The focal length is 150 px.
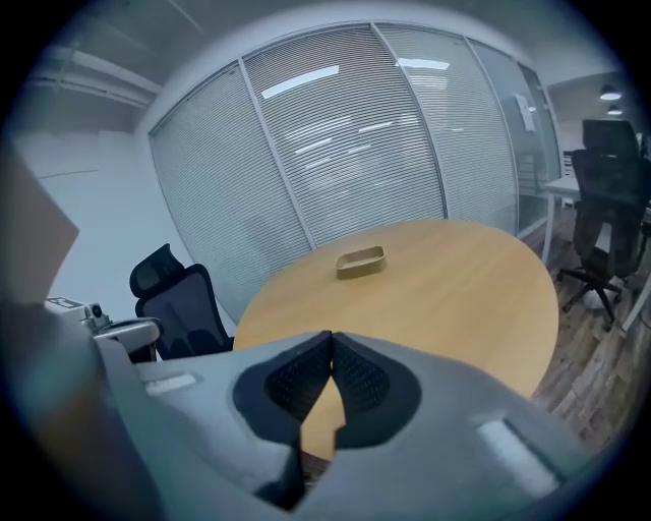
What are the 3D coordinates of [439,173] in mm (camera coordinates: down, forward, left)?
(-678, 979, -909)

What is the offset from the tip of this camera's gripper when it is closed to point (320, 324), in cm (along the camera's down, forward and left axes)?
(11.8, 27.0, 0.8)

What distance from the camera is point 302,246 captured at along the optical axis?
3.892ft

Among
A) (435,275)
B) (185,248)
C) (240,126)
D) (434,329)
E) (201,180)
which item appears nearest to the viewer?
(434,329)

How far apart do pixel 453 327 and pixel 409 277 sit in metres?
0.199

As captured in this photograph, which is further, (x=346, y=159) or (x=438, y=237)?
(x=346, y=159)

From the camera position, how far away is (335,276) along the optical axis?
58.2 cm

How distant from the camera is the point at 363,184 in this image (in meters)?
1.039

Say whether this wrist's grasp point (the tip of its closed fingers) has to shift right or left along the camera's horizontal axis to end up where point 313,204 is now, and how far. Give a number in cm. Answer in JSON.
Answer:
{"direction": "left", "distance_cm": 8.7}

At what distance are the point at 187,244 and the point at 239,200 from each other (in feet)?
2.347

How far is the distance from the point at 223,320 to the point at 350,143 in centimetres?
197.6

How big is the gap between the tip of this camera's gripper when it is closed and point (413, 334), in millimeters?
246

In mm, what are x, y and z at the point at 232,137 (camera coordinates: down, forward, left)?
(-897, 868, 704)

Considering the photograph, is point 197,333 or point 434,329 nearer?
point 434,329

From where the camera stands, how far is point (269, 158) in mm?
945

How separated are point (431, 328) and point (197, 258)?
1712 millimetres

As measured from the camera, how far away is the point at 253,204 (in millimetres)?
1057

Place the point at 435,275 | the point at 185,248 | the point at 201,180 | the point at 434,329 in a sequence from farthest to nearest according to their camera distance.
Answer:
the point at 185,248, the point at 201,180, the point at 435,275, the point at 434,329

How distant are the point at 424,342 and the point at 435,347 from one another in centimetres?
2.2

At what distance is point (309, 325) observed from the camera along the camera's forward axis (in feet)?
1.270

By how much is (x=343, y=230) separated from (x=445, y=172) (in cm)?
98.5

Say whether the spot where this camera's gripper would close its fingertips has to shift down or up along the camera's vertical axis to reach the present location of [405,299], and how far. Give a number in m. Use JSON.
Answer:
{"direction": "down", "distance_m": 0.049}

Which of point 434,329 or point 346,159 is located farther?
point 346,159

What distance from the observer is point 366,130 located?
894 millimetres

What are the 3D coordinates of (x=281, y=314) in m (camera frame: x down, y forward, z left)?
(0.185, 0.470, 0.147)

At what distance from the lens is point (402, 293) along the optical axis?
36.6cm

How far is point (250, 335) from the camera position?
417 millimetres
